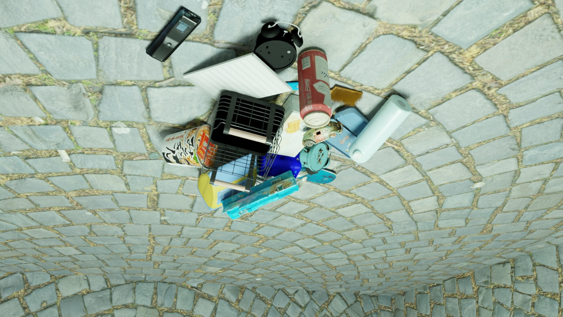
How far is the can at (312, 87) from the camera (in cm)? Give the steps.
Edges: (310, 47), (317, 128)
Real size across the view ≈ 17.1 cm
Size in pixels = √((317 − 310)² + (128 − 47)²) = 81 px
Focal length ≈ 400 px
Distance from the camera = focal length × real size ÷ size in pixels = 400 × 17.1 ÷ 81 = 84.4 cm
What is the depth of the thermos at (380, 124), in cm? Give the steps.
Edges: (404, 99), (353, 160)
Real size across the view ≈ 21.1 cm
Size in pixels = √((404 − 353)² + (160 − 99)²) = 80 px
Distance from the camera = focal length × real size ÷ size in pixels = 400 × 21.1 ÷ 80 = 105.5 cm
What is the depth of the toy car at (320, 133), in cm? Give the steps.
Edges: (302, 141), (342, 124)
Real size across the view ≈ 10.7 cm
Size in pixels = √((342 − 302)² + (141 − 124)²) = 43 px
Distance from the camera = focal length × real size ÷ size in pixels = 400 × 10.7 ÷ 43 = 99.5 cm
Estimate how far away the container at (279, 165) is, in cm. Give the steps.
Edges: (257, 165), (301, 166)
Real size across the view ≈ 13.3 cm
Size in pixels = √((301 − 257)² + (166 − 165)²) = 44 px
Distance from the camera = focal length × real size ÷ size in pixels = 400 × 13.3 ÷ 44 = 120.9 cm
